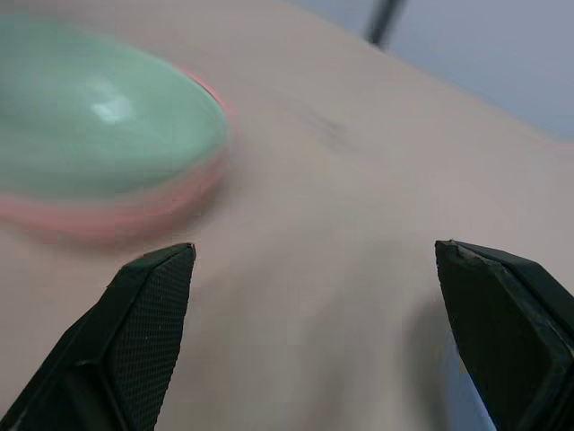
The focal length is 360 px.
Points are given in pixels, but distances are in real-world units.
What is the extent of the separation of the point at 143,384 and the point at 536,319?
0.239 ft

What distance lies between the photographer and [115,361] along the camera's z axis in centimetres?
5.9

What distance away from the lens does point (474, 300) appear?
0.077m

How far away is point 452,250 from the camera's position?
0.299 ft

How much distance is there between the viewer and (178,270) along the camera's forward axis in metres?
0.089

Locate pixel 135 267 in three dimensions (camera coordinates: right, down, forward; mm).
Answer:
(-32, 11, 76)

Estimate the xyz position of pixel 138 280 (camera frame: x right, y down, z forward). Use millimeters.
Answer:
(-29, 13, 71)

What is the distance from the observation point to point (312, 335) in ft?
0.635

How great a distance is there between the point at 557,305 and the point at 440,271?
36mm

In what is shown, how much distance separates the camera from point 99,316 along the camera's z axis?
6.3 cm

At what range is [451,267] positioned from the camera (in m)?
0.090

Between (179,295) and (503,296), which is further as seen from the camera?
(179,295)

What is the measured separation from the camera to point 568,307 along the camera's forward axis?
61 millimetres

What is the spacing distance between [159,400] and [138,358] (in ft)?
0.053

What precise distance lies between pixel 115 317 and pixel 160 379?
0.022m

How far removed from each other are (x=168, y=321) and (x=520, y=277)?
0.075 m

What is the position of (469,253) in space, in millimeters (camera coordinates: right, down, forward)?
(44, 9, 83)

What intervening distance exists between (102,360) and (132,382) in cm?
1.0

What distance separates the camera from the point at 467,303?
3.18 inches

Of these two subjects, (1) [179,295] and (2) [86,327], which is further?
(1) [179,295]
